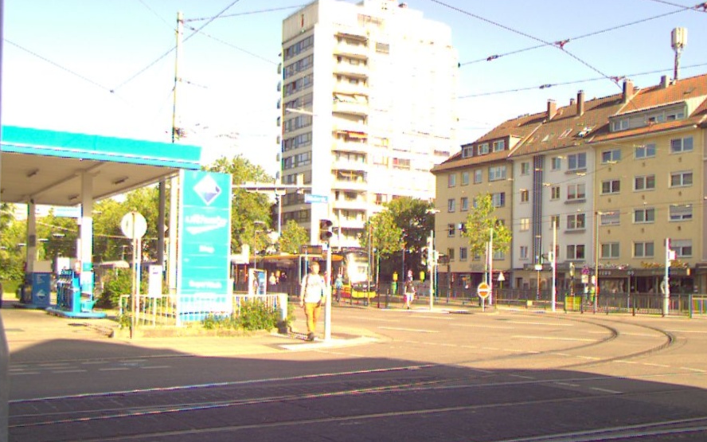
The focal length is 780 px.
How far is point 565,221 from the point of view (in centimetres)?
7632

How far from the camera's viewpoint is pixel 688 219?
65.9 m

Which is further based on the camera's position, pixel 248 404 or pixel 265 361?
pixel 265 361

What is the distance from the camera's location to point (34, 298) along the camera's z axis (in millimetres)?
30382

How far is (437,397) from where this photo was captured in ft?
28.9

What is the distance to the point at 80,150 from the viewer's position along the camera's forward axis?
72.8ft

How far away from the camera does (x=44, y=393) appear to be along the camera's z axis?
28.0 ft

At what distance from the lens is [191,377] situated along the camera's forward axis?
10.2 m

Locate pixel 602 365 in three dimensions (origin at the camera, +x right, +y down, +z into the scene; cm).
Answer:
(392, 221, 1254)

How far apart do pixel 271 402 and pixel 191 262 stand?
468 inches

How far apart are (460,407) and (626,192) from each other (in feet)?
220

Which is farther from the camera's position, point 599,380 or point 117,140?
point 117,140

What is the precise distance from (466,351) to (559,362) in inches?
83.6

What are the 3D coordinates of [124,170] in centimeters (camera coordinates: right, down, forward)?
(-789, -164, 2668)

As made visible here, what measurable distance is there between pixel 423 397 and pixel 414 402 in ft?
1.13

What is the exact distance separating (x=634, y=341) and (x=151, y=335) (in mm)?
10646

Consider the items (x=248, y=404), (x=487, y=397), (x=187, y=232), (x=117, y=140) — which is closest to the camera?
(x=248, y=404)

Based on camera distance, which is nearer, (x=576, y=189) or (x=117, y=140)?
(x=117, y=140)

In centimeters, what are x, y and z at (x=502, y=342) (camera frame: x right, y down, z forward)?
(316, 252, 1677)

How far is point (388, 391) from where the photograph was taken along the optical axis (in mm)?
9137

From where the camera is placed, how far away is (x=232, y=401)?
8093 millimetres

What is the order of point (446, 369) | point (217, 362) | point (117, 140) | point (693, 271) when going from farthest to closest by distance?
1. point (693, 271)
2. point (117, 140)
3. point (217, 362)
4. point (446, 369)

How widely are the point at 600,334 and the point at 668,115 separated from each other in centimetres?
5383
